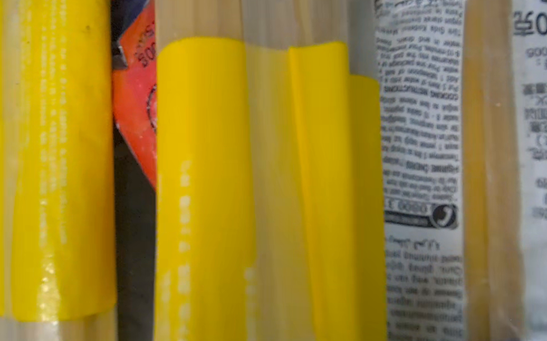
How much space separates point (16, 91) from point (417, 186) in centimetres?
15.2

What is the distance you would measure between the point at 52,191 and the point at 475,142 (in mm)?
143

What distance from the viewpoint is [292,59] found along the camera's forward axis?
0.080 meters

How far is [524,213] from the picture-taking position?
0.096m

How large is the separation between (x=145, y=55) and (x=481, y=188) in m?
0.118

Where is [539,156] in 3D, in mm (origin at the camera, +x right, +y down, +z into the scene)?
(69, -3, 101)

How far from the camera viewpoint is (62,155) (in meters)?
0.140

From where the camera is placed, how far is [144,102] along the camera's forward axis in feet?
0.461

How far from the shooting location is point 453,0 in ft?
0.391

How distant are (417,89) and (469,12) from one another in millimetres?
28

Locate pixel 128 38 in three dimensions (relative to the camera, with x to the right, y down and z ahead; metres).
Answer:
(-0.059, -0.050, 0.151)

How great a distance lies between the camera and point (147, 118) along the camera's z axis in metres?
0.141

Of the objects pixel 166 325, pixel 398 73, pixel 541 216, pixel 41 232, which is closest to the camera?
pixel 166 325

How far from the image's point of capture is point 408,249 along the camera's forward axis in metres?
0.098

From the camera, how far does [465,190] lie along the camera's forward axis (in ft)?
0.331

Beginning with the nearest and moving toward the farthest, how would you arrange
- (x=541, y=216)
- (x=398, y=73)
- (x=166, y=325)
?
(x=166, y=325) < (x=541, y=216) < (x=398, y=73)

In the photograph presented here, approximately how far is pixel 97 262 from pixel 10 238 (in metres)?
0.035

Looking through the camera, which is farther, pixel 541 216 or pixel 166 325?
pixel 541 216

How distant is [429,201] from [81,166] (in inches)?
4.80

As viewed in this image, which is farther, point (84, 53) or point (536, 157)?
point (84, 53)

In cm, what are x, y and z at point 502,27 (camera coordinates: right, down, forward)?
(6.7, -3.9, 11.3)

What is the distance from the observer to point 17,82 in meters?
0.147

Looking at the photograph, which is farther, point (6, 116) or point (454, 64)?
point (6, 116)
